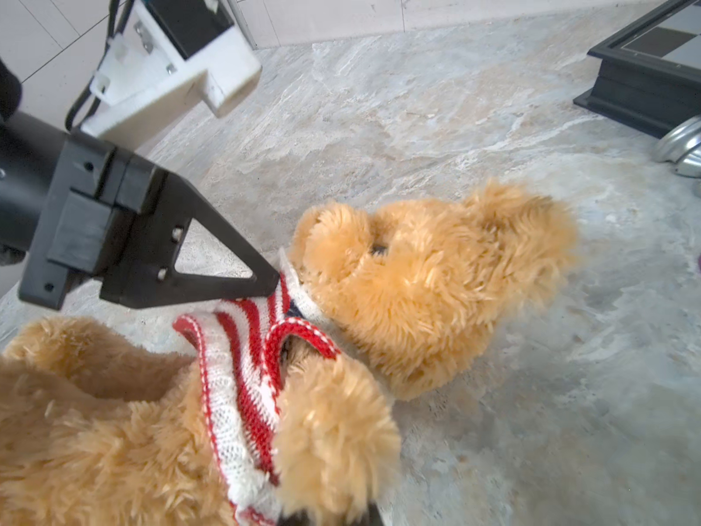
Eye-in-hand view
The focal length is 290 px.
Q1. Pixel (480,206) and pixel (9,37): how much farther off is the second one? Give it in mm. Reply in plain English.
A1. 300 mm behind.

Q2. Is pixel (36,301) less than 200 mm out from the lens? True or false?
A2. true

Q3. How far from pixel (36,301) is pixel (377,56)? Give it in mm. Reply in plain English.
A3. 490 mm

Q4. Guess how far pixel (435,365) is from the lens. Give it in mm. Reply in plain English.
A4. I'd say 129 mm.

Q5. What distance separates pixel (669,147) from the camera? Give it in mm. Reply in plain English.
A5. I'd say 221 mm.

